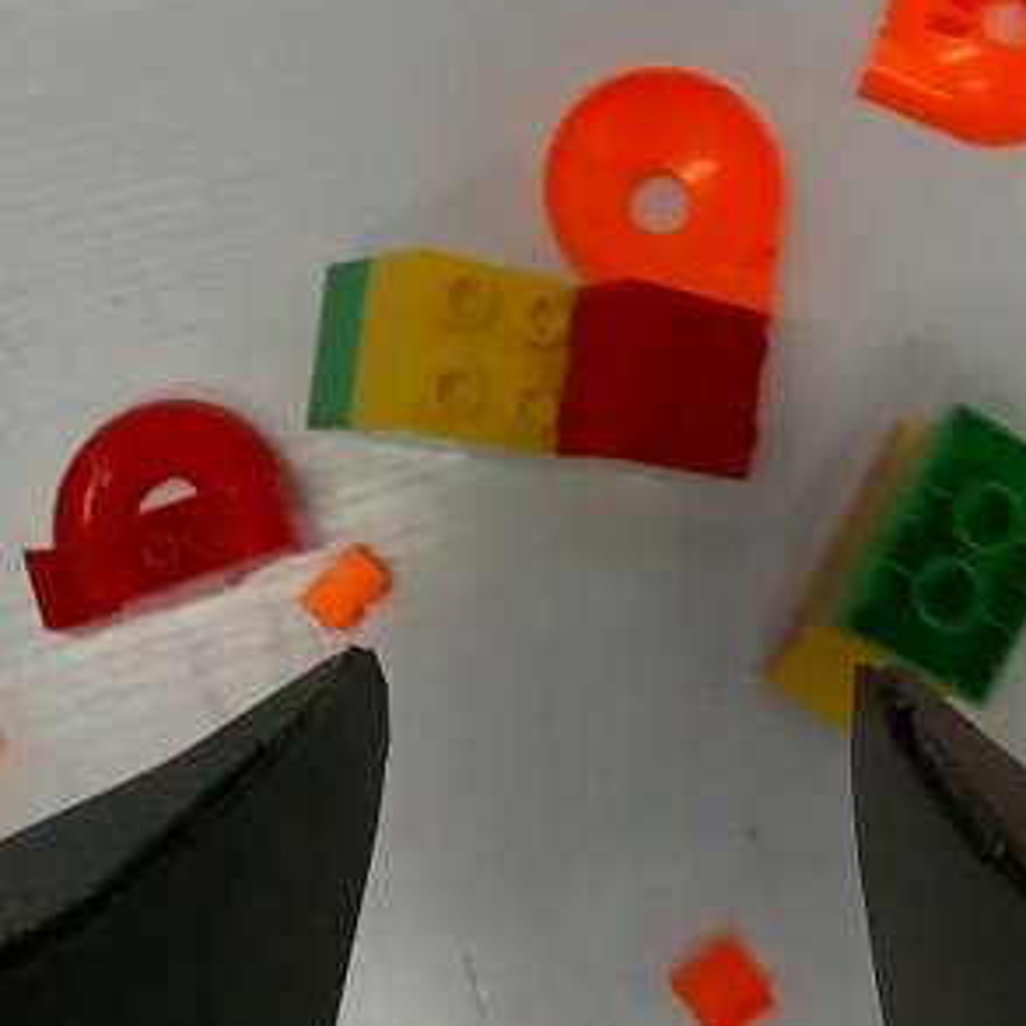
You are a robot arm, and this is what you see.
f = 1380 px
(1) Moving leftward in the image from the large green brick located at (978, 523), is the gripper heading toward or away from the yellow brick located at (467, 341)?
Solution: toward
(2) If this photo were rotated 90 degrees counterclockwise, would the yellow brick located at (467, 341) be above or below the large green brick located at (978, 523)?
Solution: below
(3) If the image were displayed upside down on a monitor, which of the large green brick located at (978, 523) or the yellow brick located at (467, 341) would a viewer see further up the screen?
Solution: the large green brick
